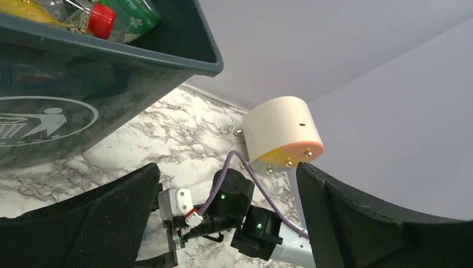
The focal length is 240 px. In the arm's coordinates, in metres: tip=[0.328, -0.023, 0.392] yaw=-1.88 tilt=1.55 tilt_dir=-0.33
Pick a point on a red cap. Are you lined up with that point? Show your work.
Red cap: at (101, 20)
Where the gripper would land, going straight down: (42, 260)
Gap right in the picture ≈ -0.096 m, ignoring height (the point only appears right of the landing spot because of the viewpoint)
Gap up in the picture ≈ 0.166 m
Picture right, in the arm's axes = (cos(yaw), sin(yaw)) = (cos(-1.88), sin(-1.88)) = (-0.304, -0.953)
Picture up, in the arm's axes = (-sin(yaw), cos(yaw)) = (0.953, -0.304)
Move = gap right * picture right + gap up * picture up = -0.096 * (-0.304, -0.953) + 0.166 * (0.953, -0.304) = (0.187, 0.041) m
Target = tip + move = (0.328, -0.023) + (0.187, 0.041) = (0.515, 0.018) m
Distance to move = sqrt(0.187^2 + 0.041^2) = 0.191 m
Lined up (within 0.02 m)? 0.191 >= 0.02, so no
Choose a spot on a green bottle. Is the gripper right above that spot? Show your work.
Green bottle: at (138, 17)
Where the gripper would land, going straight down: (42, 260)
Gap right in the picture ≈ -0.069 m, ignoring height (the point only appears right of the landing spot because of the viewpoint)
Gap up in the picture ≈ 0.208 m
Picture right, in the arm's axes = (cos(yaw), sin(yaw)) = (cos(-1.88), sin(-1.88)) = (-0.304, -0.953)
Picture up, in the arm's axes = (-sin(yaw), cos(yaw)) = (0.953, -0.304)
Move = gap right * picture right + gap up * picture up = -0.069 * (-0.304, -0.953) + 0.208 * (0.953, -0.304) = (0.219, 0.003) m
Target = tip + move = (0.328, -0.023) + (0.219, 0.003) = (0.547, -0.020) m
Distance to move = sqrt(0.219^2 + 0.003^2) = 0.219 m
Lined up (within 0.02 m)? 0.219 >= 0.02, so no
